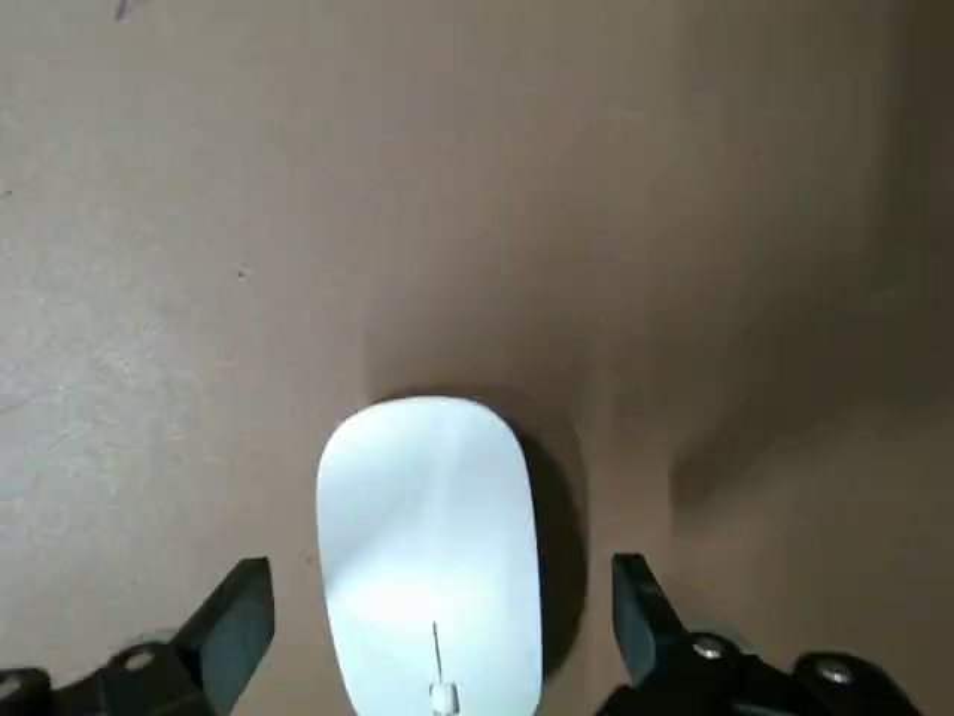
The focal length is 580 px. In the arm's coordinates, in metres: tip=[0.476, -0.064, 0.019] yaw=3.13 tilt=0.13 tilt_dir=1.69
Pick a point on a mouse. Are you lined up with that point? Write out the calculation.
Mouse: at (428, 545)
Where the gripper would land: (447, 562)
Offset right in the image ≈ -0.004 m
Offset up in the image ≈ 0.007 m
Image right, in the arm's axes = (cos(yaw), sin(yaw)) = (cos(3.13), sin(3.13)) = (-1.000, 0.012)
Image up, in the arm's axes = (-sin(yaw), cos(yaw)) = (-0.012, -1.000)
Move = offset right × image right + offset up × image up = -0.004 × (-1.000, 0.012) + 0.007 × (-0.012, -1.000) = (0.004, -0.007) m
Goal = tip + move = (0.476, -0.064) + (0.004, -0.007) = (0.480, -0.071) m
Length of the move = √(0.004² + (-0.007)²) = 0.008 m
Lined up (within 0.02 m)? 0.008 < 0.02, so yes
